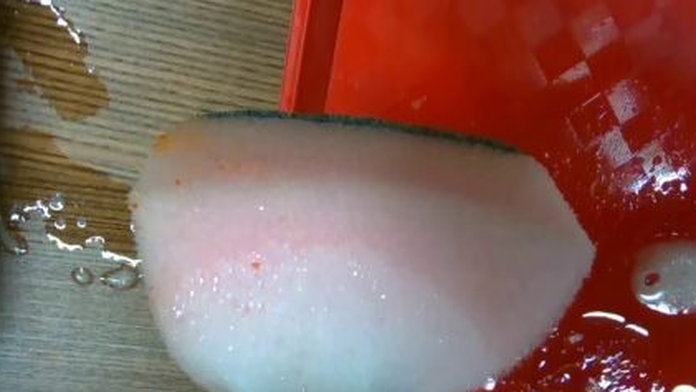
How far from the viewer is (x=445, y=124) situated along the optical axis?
0.545 ft

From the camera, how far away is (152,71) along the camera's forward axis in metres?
0.155

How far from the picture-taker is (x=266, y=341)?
0.071 meters

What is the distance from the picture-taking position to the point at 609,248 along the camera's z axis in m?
0.182

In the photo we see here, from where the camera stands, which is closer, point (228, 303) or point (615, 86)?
point (228, 303)

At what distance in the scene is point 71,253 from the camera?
6.78 inches

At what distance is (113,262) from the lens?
17.4 centimetres

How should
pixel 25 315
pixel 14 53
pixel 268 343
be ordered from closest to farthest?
pixel 268 343
pixel 14 53
pixel 25 315

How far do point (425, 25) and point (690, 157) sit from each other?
0.097m

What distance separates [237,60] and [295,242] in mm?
102

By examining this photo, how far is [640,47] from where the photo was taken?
16.2 cm

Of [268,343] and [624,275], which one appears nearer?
[268,343]

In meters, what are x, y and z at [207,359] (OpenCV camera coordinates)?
(-0.019, 0.022, 0.073)

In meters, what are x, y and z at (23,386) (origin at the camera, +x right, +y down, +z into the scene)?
(-0.116, 0.068, 0.188)

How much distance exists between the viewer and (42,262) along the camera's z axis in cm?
17.2

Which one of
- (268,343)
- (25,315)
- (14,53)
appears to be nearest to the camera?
(268,343)

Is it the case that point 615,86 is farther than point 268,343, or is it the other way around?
point 615,86

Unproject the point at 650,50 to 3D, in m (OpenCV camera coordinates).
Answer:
(0.091, -0.044, 0.162)

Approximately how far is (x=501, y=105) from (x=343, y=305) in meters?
0.114

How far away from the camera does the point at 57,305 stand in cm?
17.8

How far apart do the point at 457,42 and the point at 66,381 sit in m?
0.176

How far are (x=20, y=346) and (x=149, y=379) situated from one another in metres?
0.045
